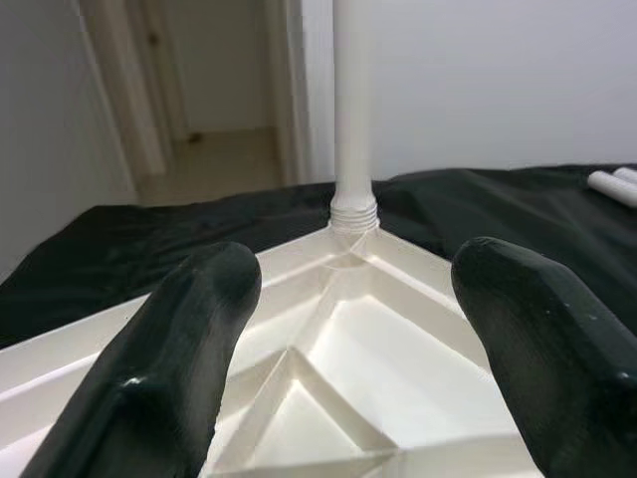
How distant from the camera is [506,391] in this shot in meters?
0.08

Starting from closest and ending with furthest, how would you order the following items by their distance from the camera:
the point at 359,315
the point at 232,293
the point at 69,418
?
the point at 69,418
the point at 232,293
the point at 359,315

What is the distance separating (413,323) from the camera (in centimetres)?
33.4

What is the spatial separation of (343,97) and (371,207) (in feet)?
0.33

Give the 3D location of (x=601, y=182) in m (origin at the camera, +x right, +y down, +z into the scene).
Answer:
(0.391, -0.076, 0.565)

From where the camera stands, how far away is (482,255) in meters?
0.09

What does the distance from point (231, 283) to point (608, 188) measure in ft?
2.06

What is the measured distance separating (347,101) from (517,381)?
30.0 centimetres

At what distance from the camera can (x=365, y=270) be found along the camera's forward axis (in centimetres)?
37.3

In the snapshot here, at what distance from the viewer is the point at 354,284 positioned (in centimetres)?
37.5

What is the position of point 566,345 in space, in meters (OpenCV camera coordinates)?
(0.037, 0.016, 0.062)

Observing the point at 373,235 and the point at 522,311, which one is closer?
the point at 522,311

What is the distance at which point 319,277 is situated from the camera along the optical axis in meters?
0.37

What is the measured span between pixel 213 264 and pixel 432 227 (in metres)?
0.44

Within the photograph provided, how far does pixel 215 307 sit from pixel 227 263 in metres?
0.01

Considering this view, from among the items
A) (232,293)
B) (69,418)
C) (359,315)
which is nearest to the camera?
(69,418)

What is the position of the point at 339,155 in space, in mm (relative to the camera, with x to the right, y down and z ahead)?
(16, -73, 364)

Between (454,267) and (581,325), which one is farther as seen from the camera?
(454,267)

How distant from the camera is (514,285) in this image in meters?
0.08

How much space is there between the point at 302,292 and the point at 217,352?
0.29 m

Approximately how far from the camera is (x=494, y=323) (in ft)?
0.28

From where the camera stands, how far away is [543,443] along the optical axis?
6.8cm

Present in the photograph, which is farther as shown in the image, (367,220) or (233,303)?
(367,220)
